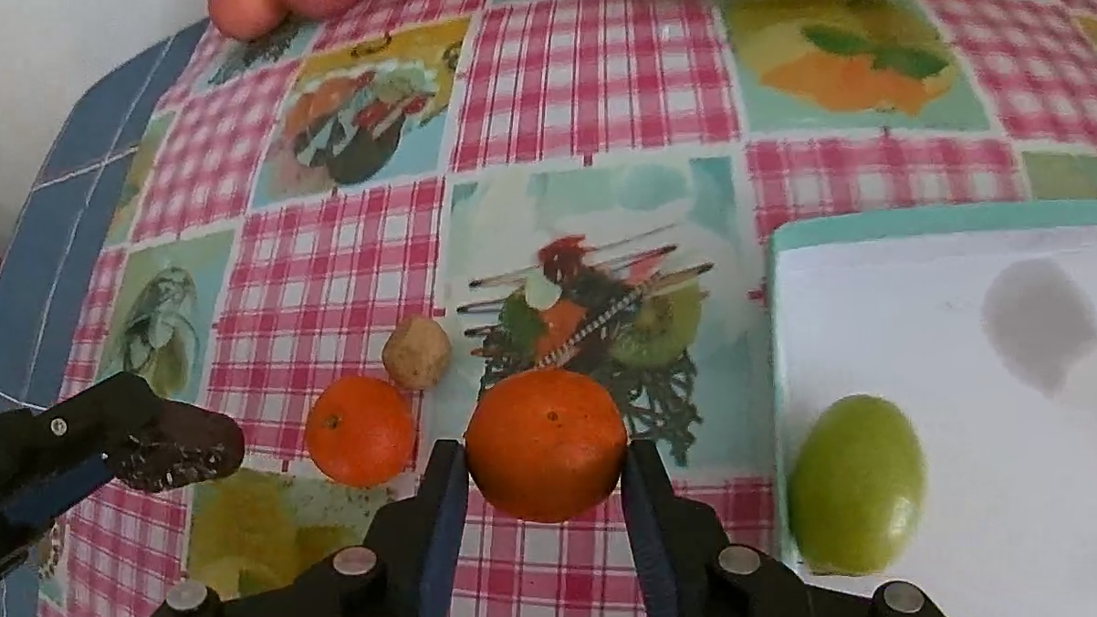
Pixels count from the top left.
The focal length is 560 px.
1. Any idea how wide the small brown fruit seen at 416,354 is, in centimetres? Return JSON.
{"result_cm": 2}
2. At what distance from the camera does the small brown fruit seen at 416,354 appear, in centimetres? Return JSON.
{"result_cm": 19}
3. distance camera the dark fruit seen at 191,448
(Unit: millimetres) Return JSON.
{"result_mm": 140}
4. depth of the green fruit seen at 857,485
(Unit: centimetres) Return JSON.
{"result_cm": 12}
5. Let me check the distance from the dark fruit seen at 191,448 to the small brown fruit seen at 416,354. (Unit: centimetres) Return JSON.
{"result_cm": 8}
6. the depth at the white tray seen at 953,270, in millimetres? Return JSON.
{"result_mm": 162}
